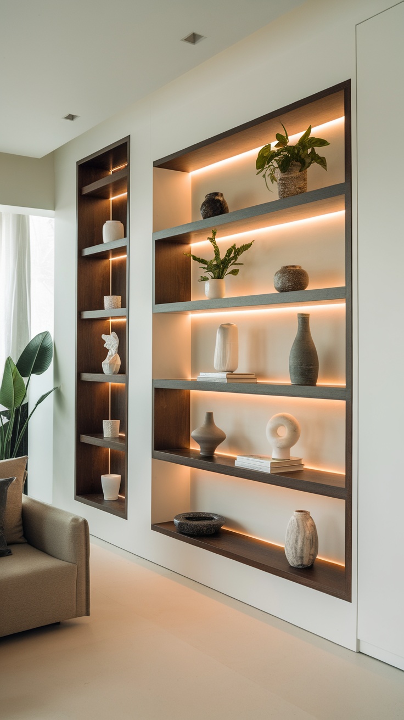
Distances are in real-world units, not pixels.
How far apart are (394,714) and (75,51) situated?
3.19 m

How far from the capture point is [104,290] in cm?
500

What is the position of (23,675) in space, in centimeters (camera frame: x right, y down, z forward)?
(-74, 130, 254)

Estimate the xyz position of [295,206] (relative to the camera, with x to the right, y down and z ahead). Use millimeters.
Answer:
(454, -747, 2998)

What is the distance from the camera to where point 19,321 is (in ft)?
19.3

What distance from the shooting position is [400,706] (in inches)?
89.8

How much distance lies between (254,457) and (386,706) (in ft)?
4.23

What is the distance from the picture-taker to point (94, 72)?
3.26 meters

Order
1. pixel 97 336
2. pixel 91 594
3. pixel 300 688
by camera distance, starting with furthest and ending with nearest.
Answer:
pixel 97 336 > pixel 91 594 > pixel 300 688

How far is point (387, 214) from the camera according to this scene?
2.61 meters

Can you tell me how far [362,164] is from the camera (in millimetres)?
2709

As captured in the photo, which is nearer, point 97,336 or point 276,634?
point 276,634

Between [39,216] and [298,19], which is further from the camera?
[39,216]

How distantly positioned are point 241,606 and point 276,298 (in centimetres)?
164

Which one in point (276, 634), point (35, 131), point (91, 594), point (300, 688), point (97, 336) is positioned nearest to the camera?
point (300, 688)

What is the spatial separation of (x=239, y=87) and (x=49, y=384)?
2990 mm

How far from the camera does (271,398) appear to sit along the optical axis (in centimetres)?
351

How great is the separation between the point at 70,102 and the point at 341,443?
2.52m

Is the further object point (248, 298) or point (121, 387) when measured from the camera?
point (121, 387)

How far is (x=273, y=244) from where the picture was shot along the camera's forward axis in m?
3.49

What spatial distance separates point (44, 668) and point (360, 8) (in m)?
3.15

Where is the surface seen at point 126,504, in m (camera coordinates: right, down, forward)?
(-0.52, 0.99, 4.25)

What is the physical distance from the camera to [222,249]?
3869 mm
